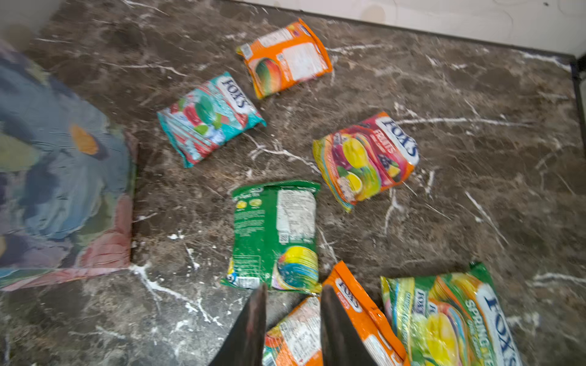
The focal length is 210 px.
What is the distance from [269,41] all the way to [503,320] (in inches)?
20.28

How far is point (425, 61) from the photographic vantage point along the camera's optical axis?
15.73 inches

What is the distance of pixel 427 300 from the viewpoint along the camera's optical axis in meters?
0.249

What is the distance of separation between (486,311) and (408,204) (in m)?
0.143

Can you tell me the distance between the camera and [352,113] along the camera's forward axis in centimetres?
37.1

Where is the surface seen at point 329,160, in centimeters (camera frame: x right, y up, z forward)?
(5.6, 2.9, 31.0)

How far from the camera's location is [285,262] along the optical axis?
26.3 cm

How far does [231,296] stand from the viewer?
0.291m

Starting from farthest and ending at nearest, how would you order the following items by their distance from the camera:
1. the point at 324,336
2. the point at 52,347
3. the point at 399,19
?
the point at 399,19, the point at 52,347, the point at 324,336

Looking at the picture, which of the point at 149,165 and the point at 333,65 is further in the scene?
the point at 333,65

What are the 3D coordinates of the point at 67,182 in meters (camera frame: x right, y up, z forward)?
(-0.242, -0.001, 0.219)

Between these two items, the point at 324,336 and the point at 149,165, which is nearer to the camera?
the point at 324,336

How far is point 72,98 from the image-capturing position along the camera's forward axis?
0.827 ft

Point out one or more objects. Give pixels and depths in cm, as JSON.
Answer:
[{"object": "orange packet", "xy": [355, 310], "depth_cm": 25.6}]

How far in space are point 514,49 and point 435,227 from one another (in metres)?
0.389

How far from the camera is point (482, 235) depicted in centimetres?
30.1

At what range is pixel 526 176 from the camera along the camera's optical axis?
0.324 metres

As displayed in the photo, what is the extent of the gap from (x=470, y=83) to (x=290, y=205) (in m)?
0.400
